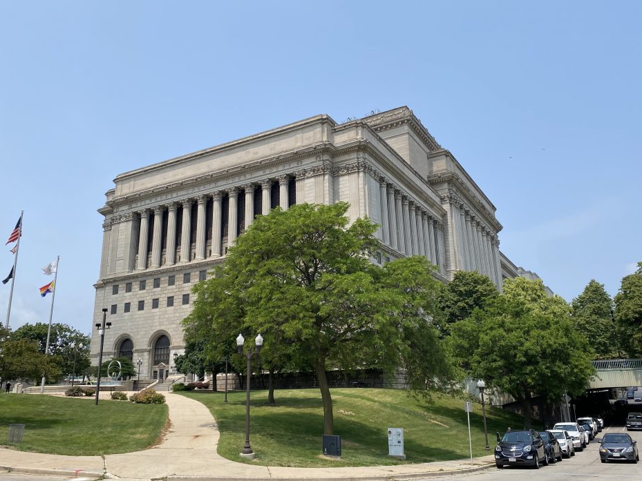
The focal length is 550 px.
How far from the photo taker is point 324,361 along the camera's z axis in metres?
28.9

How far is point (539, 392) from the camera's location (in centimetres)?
4857

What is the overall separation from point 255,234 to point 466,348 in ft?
86.3

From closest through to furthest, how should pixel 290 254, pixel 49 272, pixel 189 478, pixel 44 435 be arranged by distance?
pixel 189 478
pixel 44 435
pixel 290 254
pixel 49 272

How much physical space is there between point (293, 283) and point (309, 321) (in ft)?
10.5

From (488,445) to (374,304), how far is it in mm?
15114

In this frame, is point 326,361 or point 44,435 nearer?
point 44,435

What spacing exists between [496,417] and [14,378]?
133 ft

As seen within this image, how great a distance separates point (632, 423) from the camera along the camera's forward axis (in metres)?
59.1

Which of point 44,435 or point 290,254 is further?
point 290,254

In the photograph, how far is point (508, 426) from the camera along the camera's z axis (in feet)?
158

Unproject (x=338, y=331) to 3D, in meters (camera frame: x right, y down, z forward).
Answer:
(0.90, 4.75, 28.57)

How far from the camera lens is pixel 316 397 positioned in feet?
142

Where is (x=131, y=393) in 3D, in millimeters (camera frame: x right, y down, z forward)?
(-16930, 13712, 49086)

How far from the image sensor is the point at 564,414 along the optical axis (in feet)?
224

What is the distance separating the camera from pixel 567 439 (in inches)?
1351

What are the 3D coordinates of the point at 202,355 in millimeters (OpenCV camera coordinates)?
(-10337, 10030, 48028)

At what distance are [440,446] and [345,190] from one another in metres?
38.4

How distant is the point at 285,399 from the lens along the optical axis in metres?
42.5

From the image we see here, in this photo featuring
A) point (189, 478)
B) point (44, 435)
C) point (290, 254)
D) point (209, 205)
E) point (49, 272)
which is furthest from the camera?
point (209, 205)

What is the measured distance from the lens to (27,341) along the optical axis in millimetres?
30857

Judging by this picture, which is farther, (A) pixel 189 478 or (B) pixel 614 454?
(B) pixel 614 454

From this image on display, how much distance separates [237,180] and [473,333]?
3869cm
